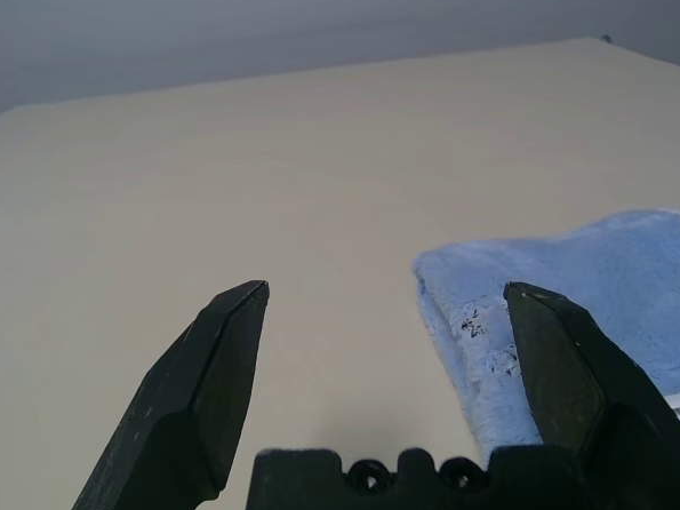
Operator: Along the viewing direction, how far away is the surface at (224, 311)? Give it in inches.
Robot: 3.9 inches
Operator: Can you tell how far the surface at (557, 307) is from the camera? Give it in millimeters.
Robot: 100 millimeters
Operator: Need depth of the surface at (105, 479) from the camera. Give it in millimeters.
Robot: 64 millimeters
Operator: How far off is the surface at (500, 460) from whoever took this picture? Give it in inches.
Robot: 2.5 inches
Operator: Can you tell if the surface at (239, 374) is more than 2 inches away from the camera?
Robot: yes
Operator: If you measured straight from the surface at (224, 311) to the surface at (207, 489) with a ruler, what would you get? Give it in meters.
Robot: 0.035 meters
